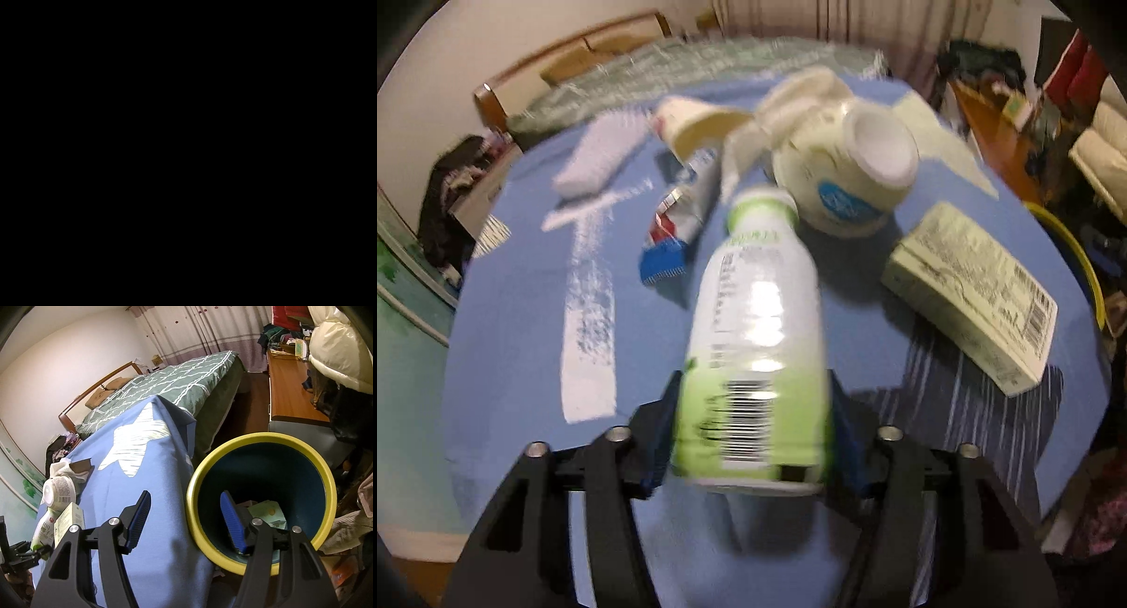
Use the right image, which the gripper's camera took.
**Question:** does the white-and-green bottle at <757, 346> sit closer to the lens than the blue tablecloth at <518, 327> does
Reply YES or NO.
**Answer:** YES.

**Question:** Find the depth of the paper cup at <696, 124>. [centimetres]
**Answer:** It's 18.6cm away.

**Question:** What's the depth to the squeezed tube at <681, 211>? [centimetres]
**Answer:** It's roughly 17.9cm from the lens.

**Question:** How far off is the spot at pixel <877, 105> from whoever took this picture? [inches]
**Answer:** I'd estimate 4.9in.

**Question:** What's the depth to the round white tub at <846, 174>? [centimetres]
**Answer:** About 13.4cm from the camera.

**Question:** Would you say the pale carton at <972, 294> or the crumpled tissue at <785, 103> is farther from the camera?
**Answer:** It's the crumpled tissue.

